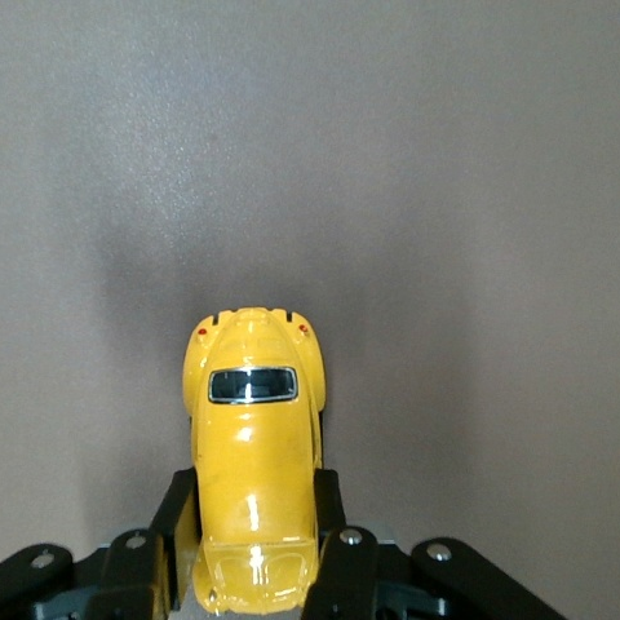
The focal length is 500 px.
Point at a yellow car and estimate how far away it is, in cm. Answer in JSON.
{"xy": [253, 367], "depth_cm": 15.1}
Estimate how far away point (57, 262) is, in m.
0.169
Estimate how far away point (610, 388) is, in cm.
19.2
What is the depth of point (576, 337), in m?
0.189
